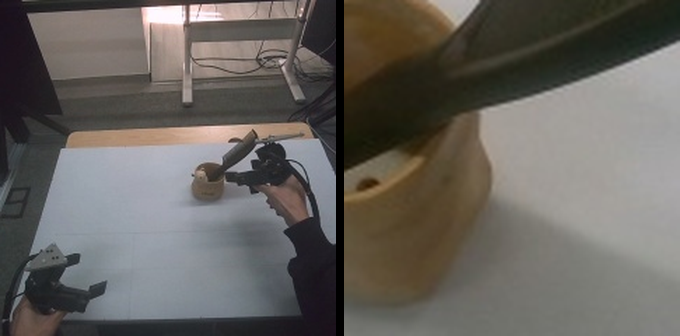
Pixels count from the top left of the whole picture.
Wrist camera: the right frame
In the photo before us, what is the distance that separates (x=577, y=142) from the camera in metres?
0.24

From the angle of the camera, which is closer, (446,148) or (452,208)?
(446,148)

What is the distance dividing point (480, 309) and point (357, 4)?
0.327 feet

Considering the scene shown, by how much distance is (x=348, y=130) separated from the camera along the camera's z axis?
15.9 centimetres

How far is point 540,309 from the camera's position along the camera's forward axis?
216mm

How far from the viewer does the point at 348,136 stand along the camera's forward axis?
160 mm

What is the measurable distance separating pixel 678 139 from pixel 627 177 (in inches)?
0.84

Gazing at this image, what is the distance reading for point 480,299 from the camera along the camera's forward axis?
21.8 cm

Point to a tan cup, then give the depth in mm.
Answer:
(376, 214), 157 mm

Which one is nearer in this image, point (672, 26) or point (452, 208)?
point (672, 26)

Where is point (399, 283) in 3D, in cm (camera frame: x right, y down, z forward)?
(-3.3, 3.4, 19.7)

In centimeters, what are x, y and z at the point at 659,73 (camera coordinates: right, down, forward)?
(4.9, -3.3, 25.4)

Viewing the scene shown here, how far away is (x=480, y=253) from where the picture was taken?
0.23 m

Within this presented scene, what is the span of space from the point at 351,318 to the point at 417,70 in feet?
0.35

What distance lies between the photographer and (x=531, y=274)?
0.22 m

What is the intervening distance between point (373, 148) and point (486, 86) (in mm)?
49

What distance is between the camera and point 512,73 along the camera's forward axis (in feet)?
0.37

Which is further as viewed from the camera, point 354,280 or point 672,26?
point 354,280
